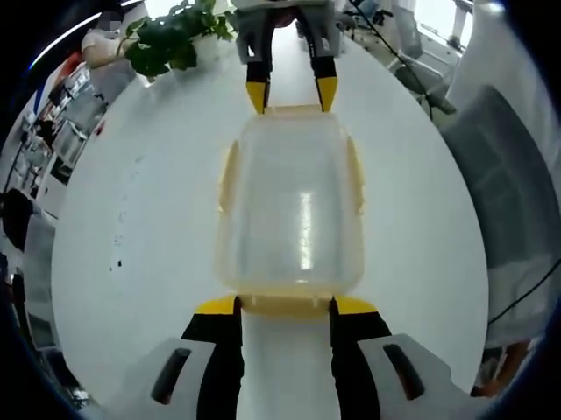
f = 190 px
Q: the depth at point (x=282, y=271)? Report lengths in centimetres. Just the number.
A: 17.2
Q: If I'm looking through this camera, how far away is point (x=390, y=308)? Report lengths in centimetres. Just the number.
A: 15.9
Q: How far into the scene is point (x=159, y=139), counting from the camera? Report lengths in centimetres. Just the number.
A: 29.1
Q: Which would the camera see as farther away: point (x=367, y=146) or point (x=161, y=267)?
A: point (x=367, y=146)
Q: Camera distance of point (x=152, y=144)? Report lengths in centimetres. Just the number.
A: 28.9
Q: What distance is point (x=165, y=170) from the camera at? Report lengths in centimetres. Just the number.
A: 25.6
